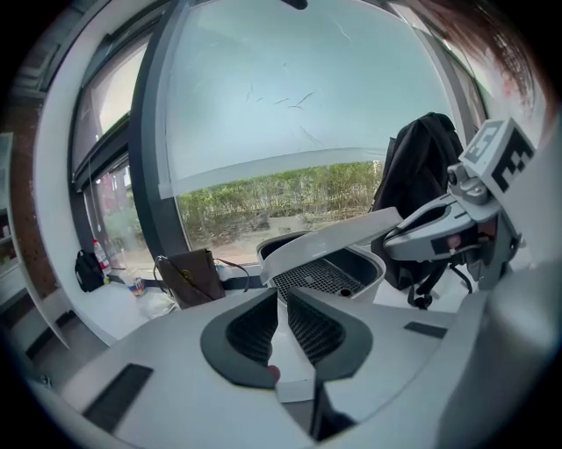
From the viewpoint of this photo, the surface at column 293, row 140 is 37.1 cm away.
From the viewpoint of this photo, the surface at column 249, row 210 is 43.6 cm away.
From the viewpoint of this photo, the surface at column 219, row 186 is 40.6 cm away.
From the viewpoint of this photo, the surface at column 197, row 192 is 40.6 cm away.
